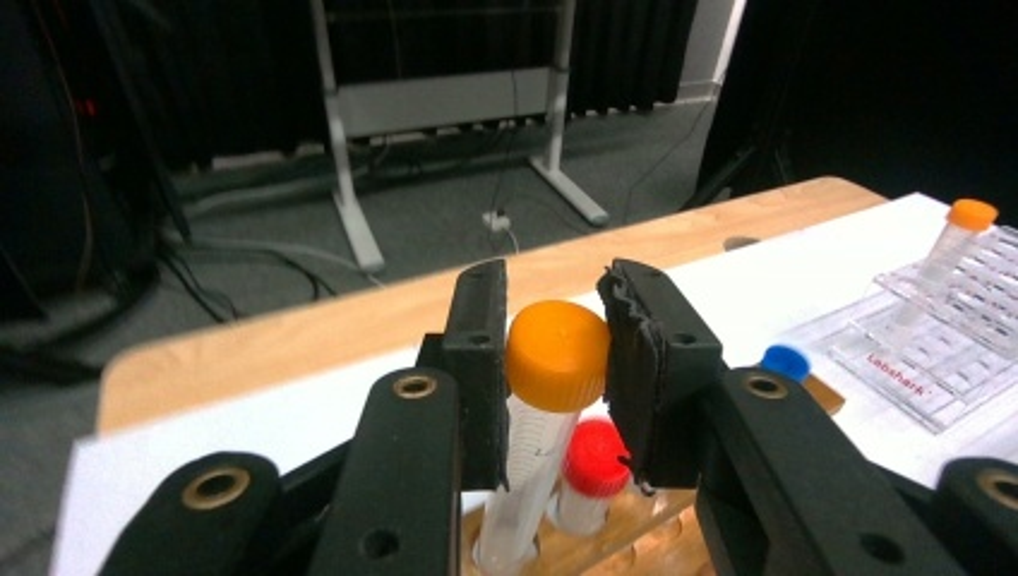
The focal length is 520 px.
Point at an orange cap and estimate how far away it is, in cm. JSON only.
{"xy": [555, 346], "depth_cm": 9.2}
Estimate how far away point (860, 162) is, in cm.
124.7
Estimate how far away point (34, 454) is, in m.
0.972
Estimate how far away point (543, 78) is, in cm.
177.3
